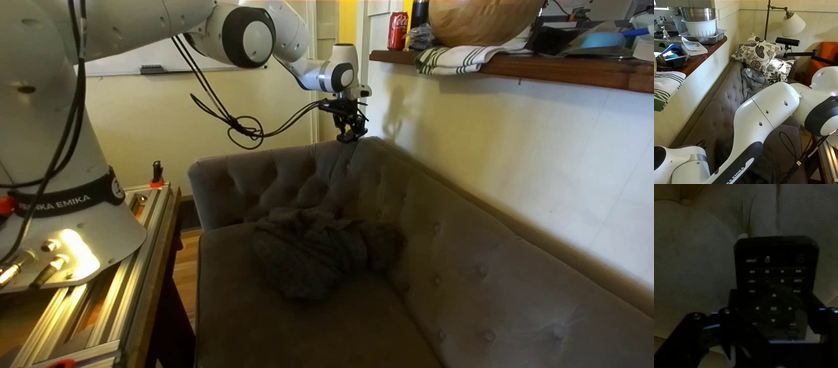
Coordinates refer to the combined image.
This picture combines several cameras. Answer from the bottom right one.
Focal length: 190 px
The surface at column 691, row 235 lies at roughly 8.8 in from the camera.
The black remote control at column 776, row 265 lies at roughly 5.4 in from the camera.
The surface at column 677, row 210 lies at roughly 10.1 in from the camera.
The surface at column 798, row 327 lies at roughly 6.3 in from the camera.
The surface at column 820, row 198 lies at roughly 6.6 in from the camera.
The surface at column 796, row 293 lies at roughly 5.8 in from the camera.
